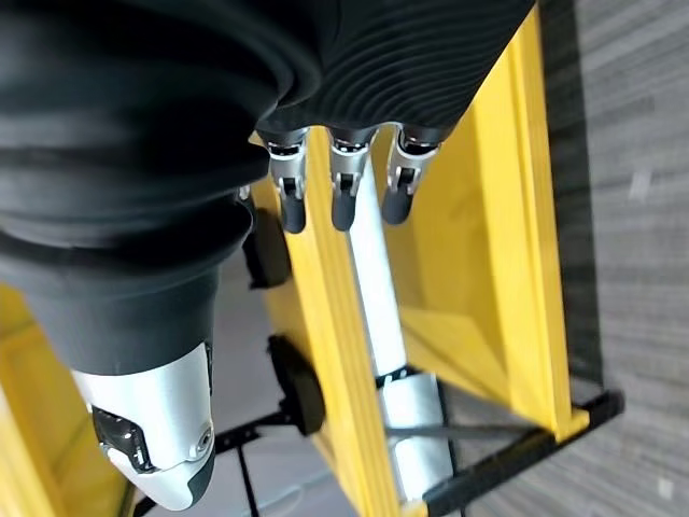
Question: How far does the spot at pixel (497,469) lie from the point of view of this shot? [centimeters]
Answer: Around 51.5 cm

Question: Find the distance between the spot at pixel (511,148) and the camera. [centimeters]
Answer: Around 49.4 cm

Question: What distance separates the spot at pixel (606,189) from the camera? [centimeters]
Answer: Around 54.6 cm

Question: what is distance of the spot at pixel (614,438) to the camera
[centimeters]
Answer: Around 62.6 cm

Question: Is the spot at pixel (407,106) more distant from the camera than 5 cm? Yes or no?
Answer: Yes

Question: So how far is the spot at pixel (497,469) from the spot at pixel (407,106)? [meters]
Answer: Around 0.597 m

